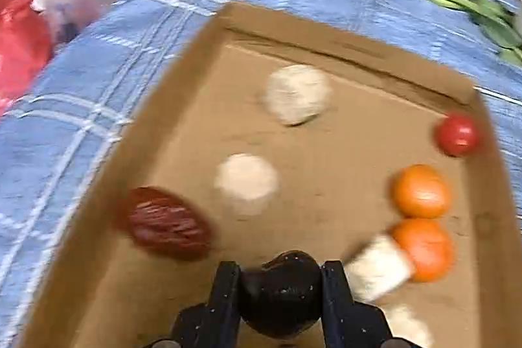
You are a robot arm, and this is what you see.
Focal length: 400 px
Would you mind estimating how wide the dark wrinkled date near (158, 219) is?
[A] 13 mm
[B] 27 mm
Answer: B
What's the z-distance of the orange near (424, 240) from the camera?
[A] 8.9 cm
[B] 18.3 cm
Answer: B
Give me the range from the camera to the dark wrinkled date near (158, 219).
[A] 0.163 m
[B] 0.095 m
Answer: A
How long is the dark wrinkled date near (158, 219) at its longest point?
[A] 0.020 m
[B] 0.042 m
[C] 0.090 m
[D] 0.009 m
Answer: B
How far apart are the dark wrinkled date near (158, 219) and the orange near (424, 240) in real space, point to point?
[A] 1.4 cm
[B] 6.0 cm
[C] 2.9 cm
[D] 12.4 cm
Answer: D
